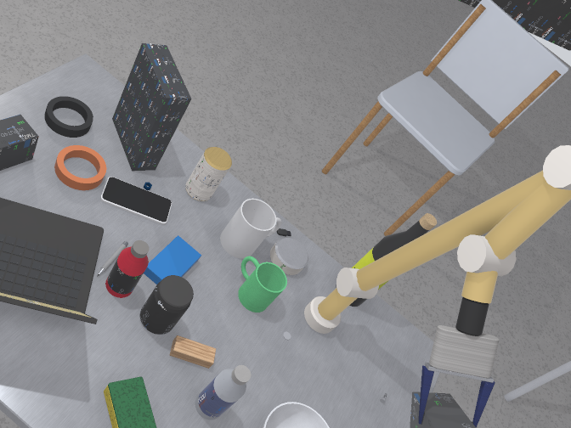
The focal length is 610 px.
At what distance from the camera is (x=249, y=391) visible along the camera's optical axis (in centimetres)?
117.0

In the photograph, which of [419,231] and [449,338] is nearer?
[449,338]

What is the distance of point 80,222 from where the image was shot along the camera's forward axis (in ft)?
3.923

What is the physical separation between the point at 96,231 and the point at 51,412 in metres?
0.366

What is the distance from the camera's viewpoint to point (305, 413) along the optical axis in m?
1.153

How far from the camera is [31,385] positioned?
0.982 meters

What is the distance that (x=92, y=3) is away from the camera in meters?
2.630

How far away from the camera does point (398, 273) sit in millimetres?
1145

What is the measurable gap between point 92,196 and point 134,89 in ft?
0.817

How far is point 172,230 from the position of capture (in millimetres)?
1310

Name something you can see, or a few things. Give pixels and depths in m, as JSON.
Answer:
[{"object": "bottle", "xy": [223, 392], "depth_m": 1.025}, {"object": "mug", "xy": [245, 235], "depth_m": 1.295}, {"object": "laptop", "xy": [6, 253], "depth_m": 1.080}, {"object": "can", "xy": [289, 256], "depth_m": 1.381}]

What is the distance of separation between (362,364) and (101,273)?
0.590 meters

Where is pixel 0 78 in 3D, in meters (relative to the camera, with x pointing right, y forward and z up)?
(-1.016, 2.139, 0.484)

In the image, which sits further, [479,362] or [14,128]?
[14,128]

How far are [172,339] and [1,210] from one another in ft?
1.326

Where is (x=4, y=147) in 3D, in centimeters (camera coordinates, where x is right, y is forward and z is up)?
(-53.3, 113.9, 12.7)

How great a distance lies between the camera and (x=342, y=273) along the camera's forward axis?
1251 millimetres

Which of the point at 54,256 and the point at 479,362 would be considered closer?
the point at 479,362
